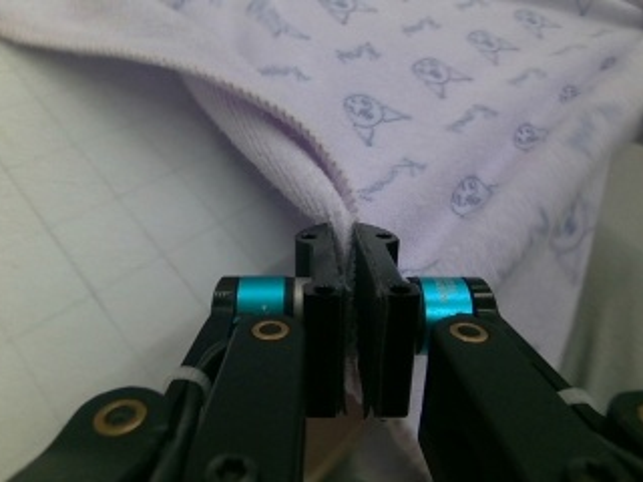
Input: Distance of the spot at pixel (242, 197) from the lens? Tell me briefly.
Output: It's 0.136m away.
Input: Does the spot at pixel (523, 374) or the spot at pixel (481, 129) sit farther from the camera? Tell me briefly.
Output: Probably the spot at pixel (481, 129).
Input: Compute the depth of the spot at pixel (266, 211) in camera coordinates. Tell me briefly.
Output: 0.134m from the camera.
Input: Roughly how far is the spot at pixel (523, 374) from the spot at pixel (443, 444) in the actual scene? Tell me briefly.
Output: Approximately 0.018m.
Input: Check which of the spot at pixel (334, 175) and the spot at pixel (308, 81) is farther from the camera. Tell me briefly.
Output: That's the spot at pixel (308, 81).
